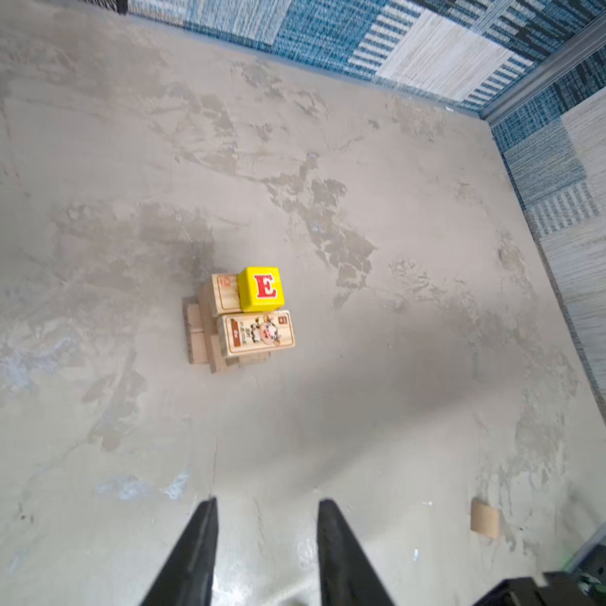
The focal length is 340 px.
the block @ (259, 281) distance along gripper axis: 17.2 centimeters
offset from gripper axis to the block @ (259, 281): 0.5 centimeters left, then 2.0 centimeters down
